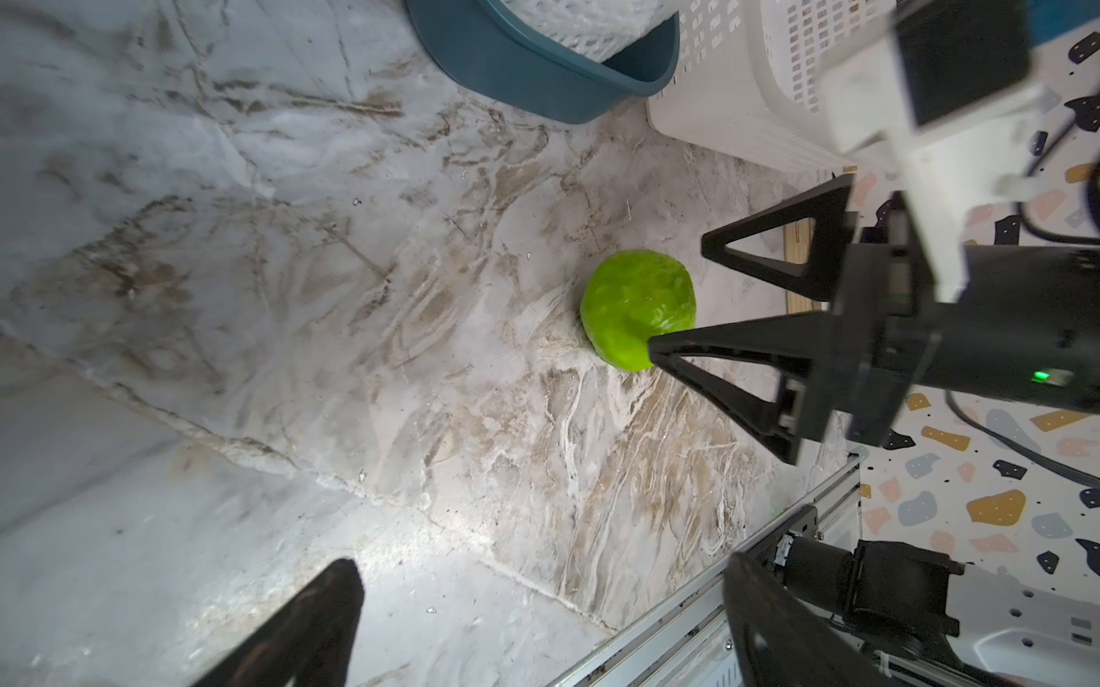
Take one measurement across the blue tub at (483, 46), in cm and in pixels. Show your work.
Actual size: about 13.9 cm
Edge pixels: (428, 52), (672, 74)
Size in pixels = sqrt((672 - 428)^2 + (74 - 52)^2) = 245 px
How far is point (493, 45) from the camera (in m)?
0.180
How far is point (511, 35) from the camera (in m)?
0.169
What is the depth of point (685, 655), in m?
0.338
